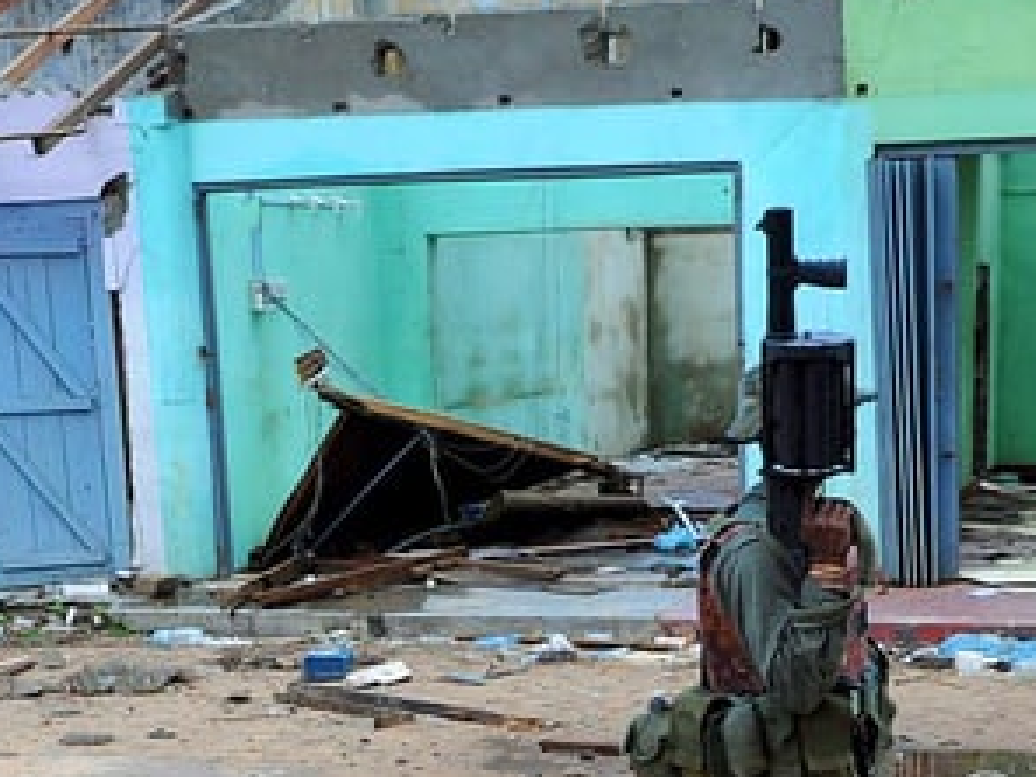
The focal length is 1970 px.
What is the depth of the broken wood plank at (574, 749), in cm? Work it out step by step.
Edge pixels: (538, 746), (620, 751)
Actual span ≈ 33.1 cm
Apparent span = √((620 − 538)² + (751 − 746)²) = 82 px
Distance = focal length × actual span ÷ apparent span = 1970 × 33.1 ÷ 82 = 795.2 cm
